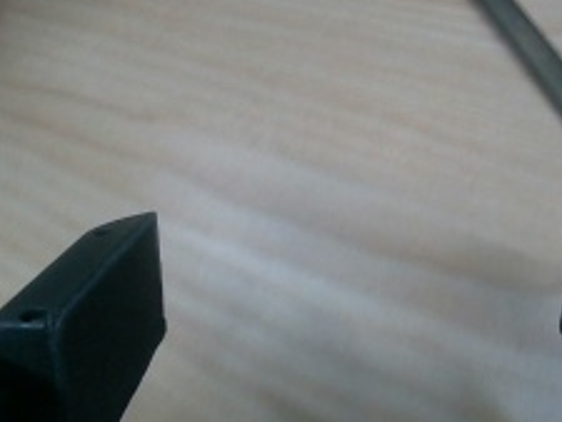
Prompt: Say the depth of pixel (56, 315). In cm, please.
Response: 6.4cm

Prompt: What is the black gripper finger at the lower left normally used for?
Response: It is used for grasping and holding objects.

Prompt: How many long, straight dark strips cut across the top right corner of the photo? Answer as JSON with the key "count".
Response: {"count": 1}

Prompt: How much distance separates the camera from pixel (548, 116), in cm?
Response: 16.0cm

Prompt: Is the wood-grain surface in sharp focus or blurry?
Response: The wood-grain surface looks soft and blurry.

Prompt: Give me the depth of the spot near (530, 36). In cm, please.
Response: 17.5cm

